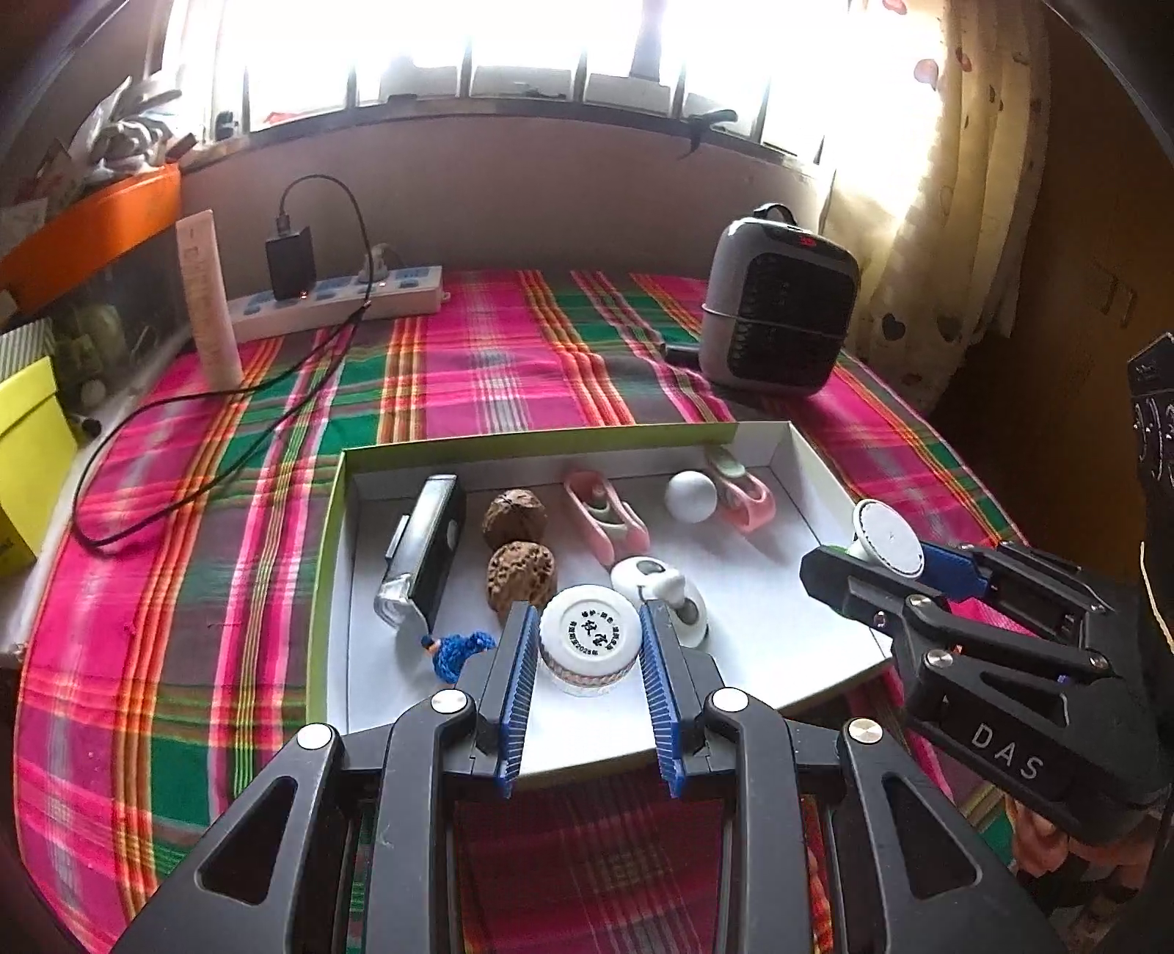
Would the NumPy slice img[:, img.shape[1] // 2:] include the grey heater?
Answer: yes
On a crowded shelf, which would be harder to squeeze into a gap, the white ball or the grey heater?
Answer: the grey heater
